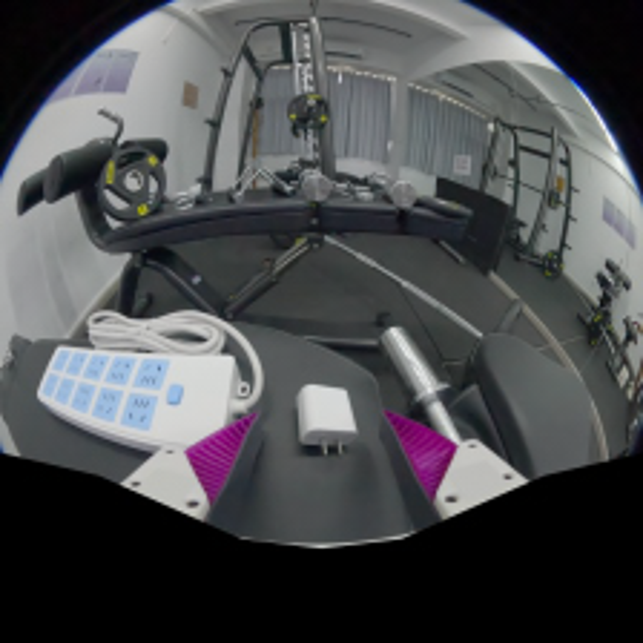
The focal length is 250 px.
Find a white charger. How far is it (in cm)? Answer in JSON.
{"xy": [325, 417], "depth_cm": 17.9}
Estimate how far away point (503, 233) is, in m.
1.565
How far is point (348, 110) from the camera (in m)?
2.984
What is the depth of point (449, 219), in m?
0.608
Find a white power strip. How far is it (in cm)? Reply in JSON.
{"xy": [139, 400], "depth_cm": 16.8}
